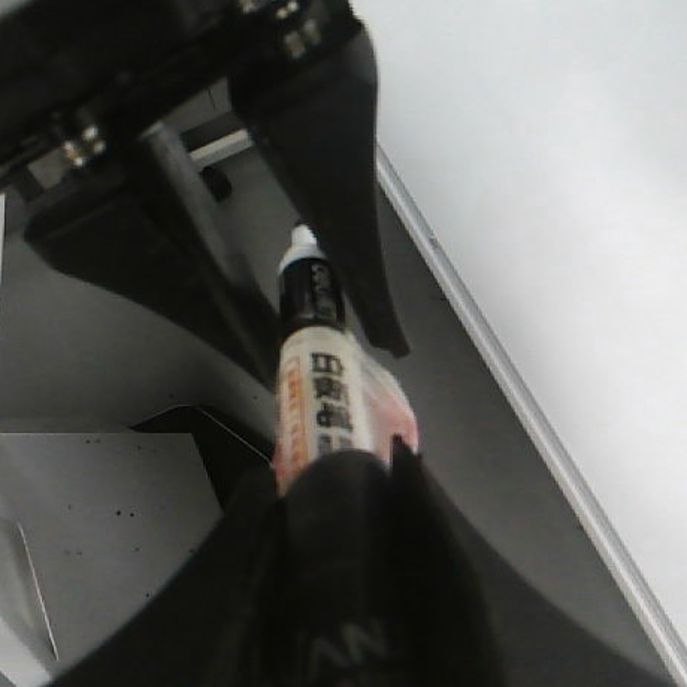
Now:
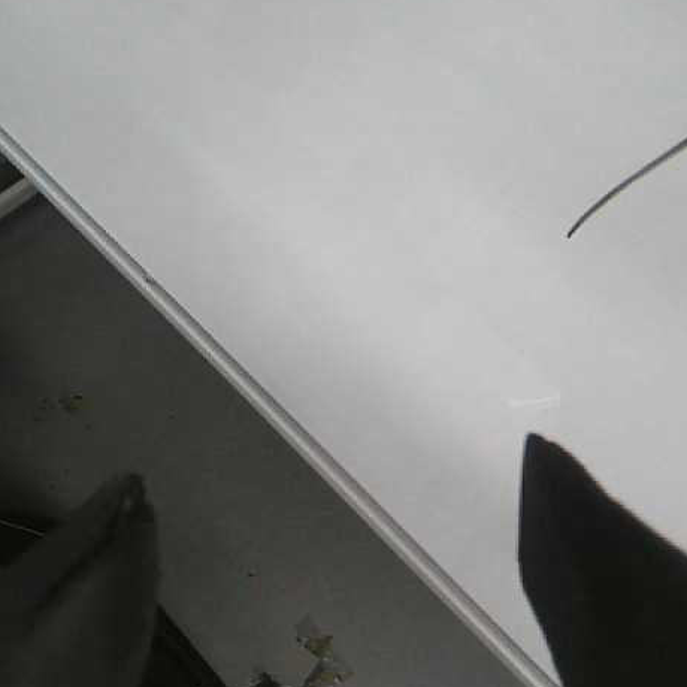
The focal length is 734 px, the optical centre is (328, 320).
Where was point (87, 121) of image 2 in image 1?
[416, 65]
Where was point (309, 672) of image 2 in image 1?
hidden
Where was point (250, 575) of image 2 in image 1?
hidden
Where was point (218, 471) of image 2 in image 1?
hidden
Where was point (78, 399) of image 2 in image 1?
hidden
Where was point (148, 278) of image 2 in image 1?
[431, 237]
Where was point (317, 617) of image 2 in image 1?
hidden
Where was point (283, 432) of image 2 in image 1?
[532, 432]
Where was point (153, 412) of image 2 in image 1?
hidden
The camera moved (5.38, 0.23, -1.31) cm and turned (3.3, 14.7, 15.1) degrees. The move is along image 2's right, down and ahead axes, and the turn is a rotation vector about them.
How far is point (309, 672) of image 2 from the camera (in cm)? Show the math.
In image 1: hidden, so can't triangulate
Estimated depth ≈ 102.1 cm
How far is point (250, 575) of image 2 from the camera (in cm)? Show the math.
In image 1: hidden, so can't triangulate
Estimated depth ≈ 107.1 cm
